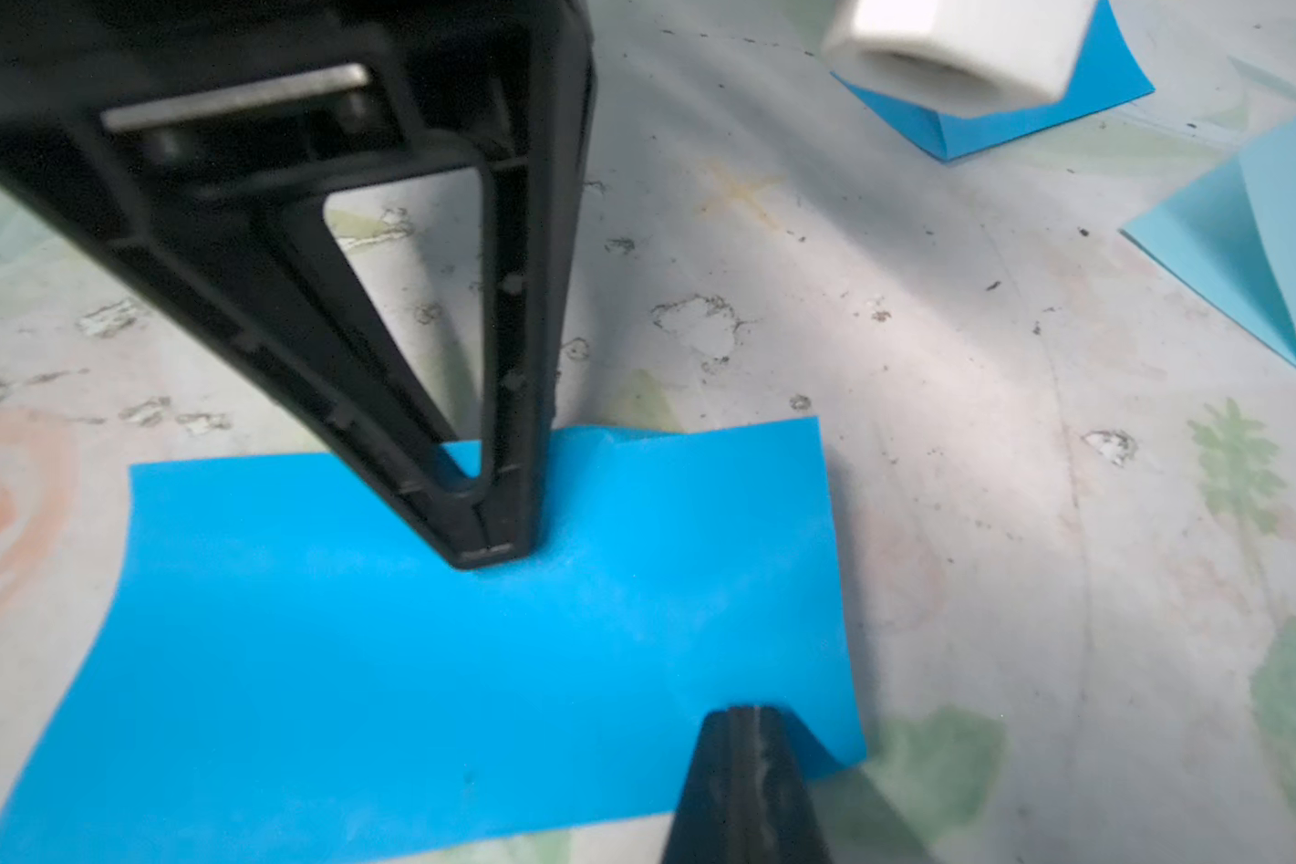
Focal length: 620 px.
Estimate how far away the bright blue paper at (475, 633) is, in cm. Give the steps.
Physical size ≈ 12.4 cm
Opposite edges: (67, 693), (841, 580)
Size in the image = √((841 - 67)² + (693 - 580)²) = 782 px
Depth = focal length × physical size / size in the image = 620 × 12.4 / 782 = 9.8 cm
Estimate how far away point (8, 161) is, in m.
0.067
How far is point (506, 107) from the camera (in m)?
0.078
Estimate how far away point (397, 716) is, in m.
0.097
